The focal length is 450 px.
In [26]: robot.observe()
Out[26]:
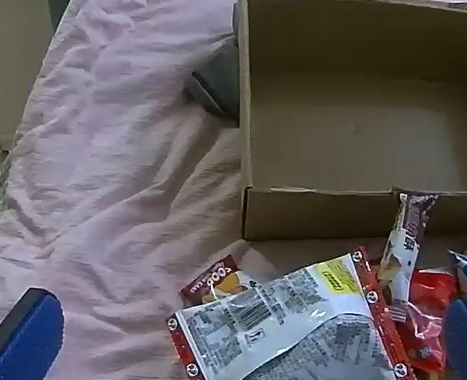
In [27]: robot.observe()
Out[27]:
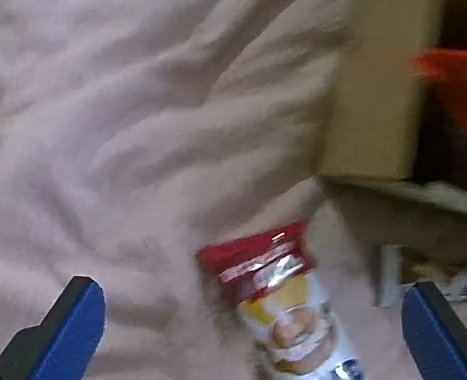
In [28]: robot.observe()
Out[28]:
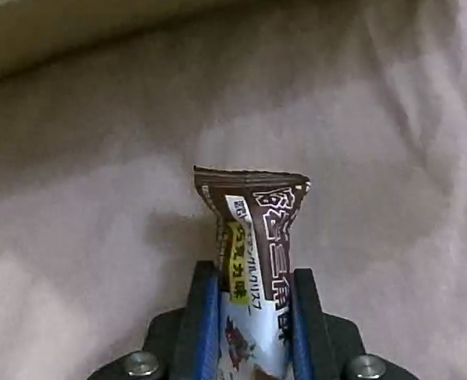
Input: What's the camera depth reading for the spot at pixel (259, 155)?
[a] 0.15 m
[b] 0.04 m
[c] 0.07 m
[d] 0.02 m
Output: a
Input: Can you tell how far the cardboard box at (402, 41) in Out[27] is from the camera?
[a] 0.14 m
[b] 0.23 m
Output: a
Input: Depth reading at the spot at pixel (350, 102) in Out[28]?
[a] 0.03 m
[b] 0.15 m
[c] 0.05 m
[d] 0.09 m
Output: b
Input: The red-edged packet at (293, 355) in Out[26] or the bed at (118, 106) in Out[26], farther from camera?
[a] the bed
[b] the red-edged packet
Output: a
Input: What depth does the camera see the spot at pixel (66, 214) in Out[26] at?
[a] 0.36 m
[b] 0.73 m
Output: a
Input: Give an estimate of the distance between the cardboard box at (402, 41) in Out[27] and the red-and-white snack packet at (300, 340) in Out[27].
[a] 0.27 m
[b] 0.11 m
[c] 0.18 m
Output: b
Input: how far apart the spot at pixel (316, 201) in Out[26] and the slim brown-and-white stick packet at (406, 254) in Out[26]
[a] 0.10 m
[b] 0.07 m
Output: b
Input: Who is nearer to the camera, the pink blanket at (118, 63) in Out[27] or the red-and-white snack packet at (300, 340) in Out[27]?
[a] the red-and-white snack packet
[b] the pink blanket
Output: a
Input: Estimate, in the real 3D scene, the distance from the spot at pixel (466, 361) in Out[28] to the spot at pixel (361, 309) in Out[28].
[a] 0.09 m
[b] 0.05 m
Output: b
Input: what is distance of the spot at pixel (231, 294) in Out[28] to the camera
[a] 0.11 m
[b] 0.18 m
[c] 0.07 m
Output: a
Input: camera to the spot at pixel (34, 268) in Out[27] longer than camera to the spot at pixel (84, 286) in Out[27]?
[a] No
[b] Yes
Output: b
